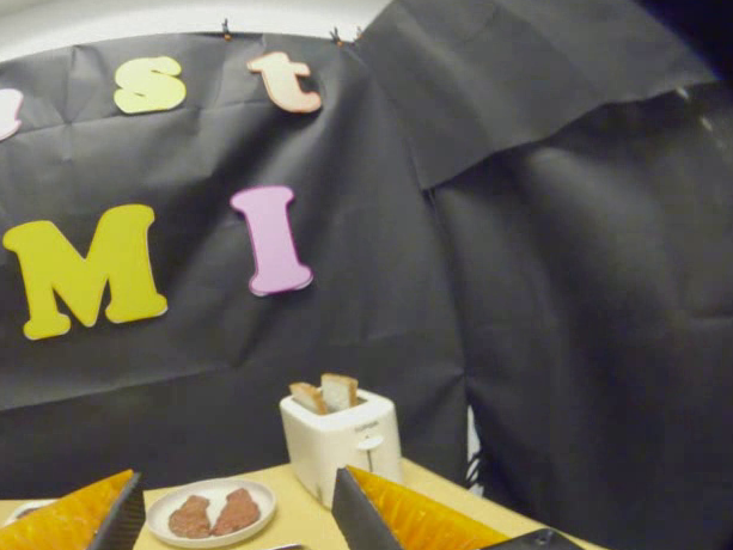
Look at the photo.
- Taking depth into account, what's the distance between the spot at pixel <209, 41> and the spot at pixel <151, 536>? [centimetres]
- 145.5 cm
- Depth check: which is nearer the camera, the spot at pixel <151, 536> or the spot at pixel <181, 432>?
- The spot at pixel <151, 536>
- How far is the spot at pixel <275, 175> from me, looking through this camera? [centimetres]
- 98.5 cm
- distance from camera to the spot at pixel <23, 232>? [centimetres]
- 60.4 cm
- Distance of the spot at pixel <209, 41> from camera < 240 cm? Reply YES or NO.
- YES
